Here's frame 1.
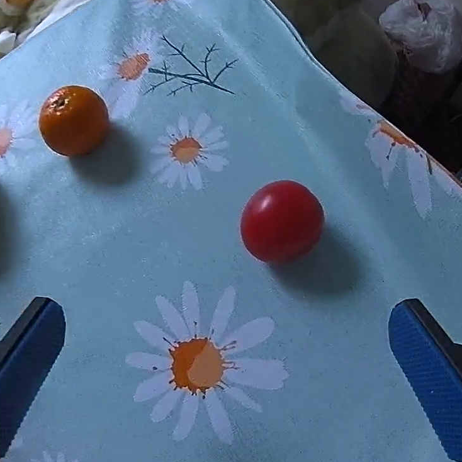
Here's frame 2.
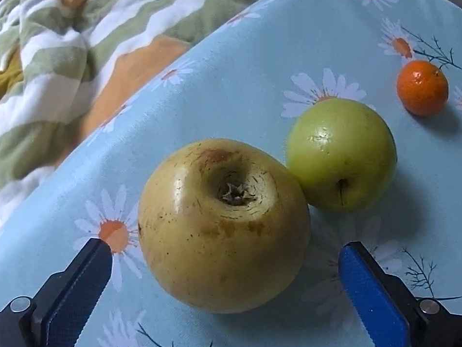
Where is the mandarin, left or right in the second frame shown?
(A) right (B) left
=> A
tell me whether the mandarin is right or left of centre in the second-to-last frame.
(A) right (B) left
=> B
